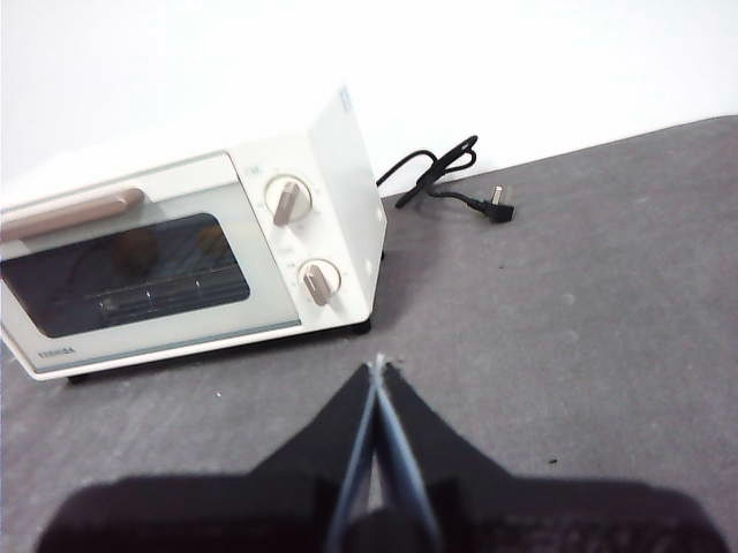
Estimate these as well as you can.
Q: How far is the cream-white oven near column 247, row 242 from where the fingertips are?
a) 154 millimeters
b) 317 millimeters
A: b) 317 millimeters
